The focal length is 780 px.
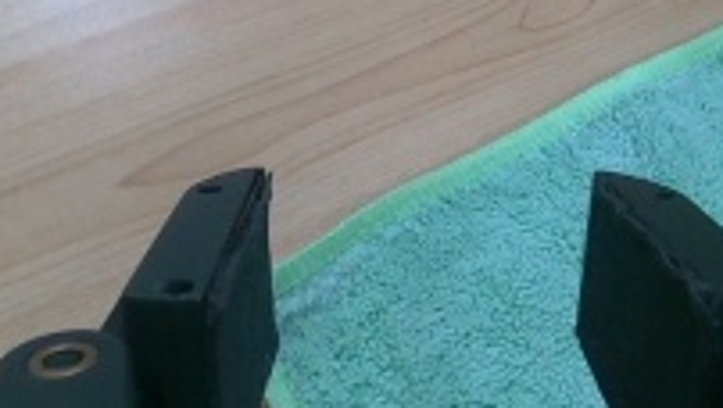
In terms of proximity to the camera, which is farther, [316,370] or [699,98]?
[699,98]

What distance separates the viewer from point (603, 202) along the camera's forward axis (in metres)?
0.103

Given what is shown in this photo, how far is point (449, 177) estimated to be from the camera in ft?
0.652

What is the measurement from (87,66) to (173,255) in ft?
0.440

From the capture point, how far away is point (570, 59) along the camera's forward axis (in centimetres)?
23.1

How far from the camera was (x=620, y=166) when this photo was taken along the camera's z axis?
0.206 meters

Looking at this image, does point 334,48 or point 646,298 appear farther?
point 334,48

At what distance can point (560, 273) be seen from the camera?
0.617 feet

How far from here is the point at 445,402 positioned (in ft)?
0.545

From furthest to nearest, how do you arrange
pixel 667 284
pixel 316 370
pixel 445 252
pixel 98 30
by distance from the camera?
pixel 98 30
pixel 445 252
pixel 316 370
pixel 667 284

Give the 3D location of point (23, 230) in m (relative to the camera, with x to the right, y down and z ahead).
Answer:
(-0.076, 0.006, 0.175)

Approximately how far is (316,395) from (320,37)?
4.14 inches

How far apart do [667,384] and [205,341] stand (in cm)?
5.0

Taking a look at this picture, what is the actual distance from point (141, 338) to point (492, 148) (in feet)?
0.465

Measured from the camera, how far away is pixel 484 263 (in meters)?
0.187

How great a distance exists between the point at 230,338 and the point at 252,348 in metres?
0.012

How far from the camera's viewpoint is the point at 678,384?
8.1 cm

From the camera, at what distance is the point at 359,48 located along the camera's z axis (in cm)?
22.1

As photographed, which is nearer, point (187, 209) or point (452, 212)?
point (187, 209)

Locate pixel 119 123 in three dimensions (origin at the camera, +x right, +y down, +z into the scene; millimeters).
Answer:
(-60, -20, 196)

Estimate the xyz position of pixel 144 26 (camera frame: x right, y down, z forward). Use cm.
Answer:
(-5.9, -4.8, 21.5)

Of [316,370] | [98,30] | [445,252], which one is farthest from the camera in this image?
[98,30]

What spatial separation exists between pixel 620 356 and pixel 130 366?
0.059 meters
